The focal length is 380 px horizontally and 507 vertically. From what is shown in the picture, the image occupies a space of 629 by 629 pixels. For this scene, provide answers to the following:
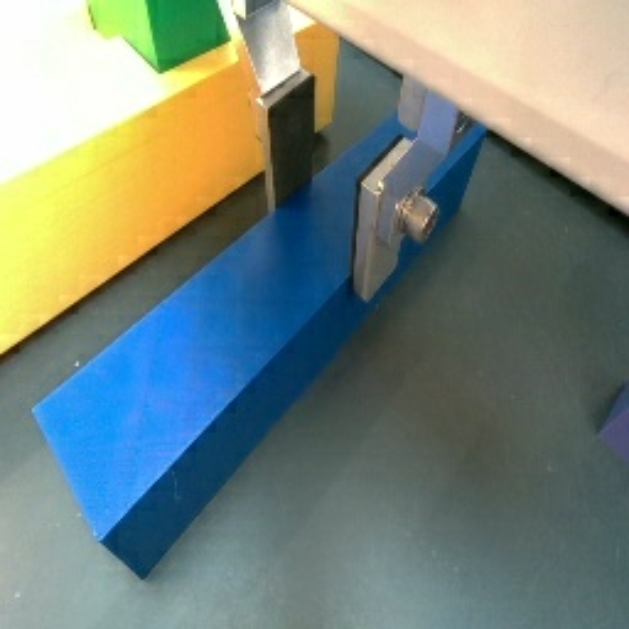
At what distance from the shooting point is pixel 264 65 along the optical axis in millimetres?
122

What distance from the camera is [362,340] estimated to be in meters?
0.167

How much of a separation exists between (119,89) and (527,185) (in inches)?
8.64

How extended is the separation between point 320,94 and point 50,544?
197mm

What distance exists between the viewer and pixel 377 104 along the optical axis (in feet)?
0.843

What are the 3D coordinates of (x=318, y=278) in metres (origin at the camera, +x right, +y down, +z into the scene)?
(0.004, -0.009, 0.131)

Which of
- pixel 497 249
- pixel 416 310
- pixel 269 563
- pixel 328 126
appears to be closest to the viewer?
pixel 269 563

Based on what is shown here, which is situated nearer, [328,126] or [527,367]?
[527,367]

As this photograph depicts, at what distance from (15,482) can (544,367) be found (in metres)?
0.209

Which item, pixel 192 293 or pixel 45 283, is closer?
pixel 192 293

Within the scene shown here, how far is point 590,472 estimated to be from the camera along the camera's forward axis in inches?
5.73

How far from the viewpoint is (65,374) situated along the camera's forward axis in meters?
0.151

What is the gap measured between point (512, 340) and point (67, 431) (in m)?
0.173

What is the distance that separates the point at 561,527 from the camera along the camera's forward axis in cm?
13.6

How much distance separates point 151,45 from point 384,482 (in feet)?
0.516

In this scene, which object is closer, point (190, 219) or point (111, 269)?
point (111, 269)

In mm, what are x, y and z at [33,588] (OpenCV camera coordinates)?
(-85, 64, 117)

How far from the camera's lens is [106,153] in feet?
0.468

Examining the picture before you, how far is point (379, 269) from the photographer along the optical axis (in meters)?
0.128

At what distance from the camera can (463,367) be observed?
164mm

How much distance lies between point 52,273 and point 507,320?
0.642 ft

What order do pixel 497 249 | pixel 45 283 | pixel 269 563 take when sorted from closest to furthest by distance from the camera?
pixel 269 563
pixel 45 283
pixel 497 249

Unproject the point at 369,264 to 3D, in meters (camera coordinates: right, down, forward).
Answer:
(0.020, -0.012, 0.122)
